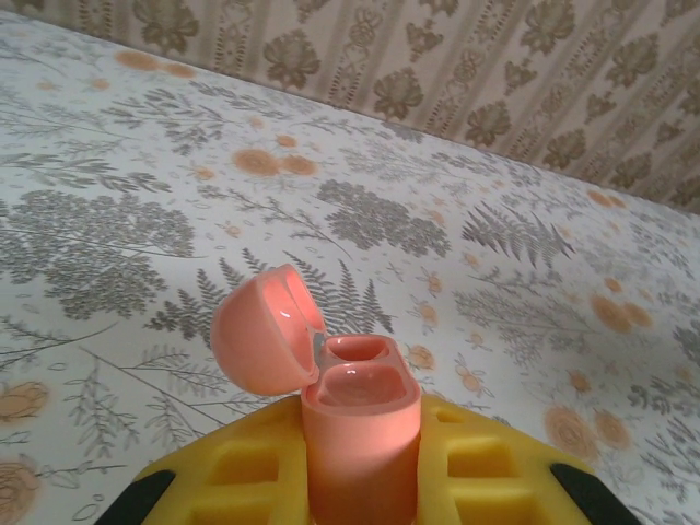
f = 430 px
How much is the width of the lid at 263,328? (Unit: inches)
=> 0.8
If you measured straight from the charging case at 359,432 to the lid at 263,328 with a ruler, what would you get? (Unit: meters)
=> 0.022
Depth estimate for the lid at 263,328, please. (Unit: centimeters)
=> 6.9
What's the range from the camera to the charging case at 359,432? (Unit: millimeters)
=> 66
